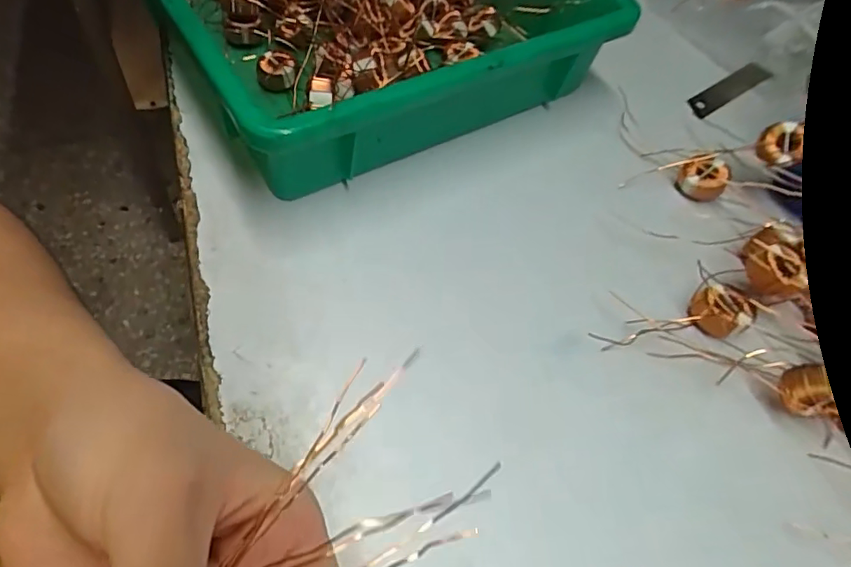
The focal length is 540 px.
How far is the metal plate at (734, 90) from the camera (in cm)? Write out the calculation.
Edges: (692, 113), (765, 68)
Actual size ~ 5.9 cm
Size in pixels = sqrt((765 - 692)**2 + (113 - 68)**2) = 86 px
Depth = focal length * actual size / size in pixels = 540 * 5.9 / 86 = 37.0 cm
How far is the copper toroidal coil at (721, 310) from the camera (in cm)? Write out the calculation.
Edges: (693, 292), (749, 326)
Actual size ~ 3.1 cm
Size in pixels = sqrt((749 - 693)**2 + (326 - 292)**2) = 66 px
Depth = focal length * actual size / size in pixels = 540 * 3.1 / 66 = 25.4 cm
